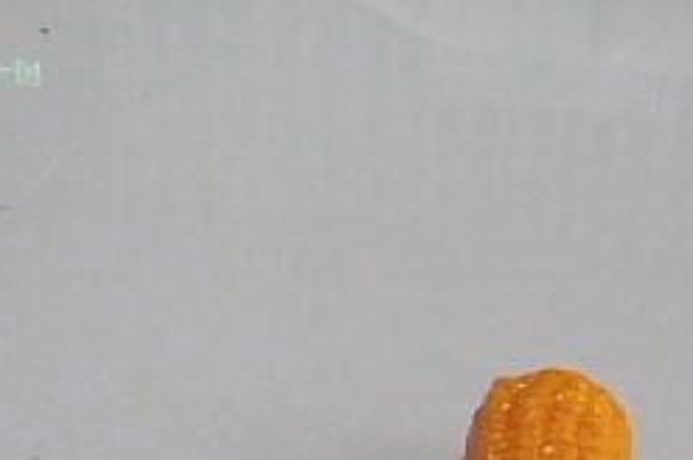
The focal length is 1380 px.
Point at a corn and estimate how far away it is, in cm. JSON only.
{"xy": [551, 430], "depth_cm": 37.3}
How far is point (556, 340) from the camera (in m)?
0.494
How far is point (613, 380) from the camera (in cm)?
47.3
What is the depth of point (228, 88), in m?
0.698
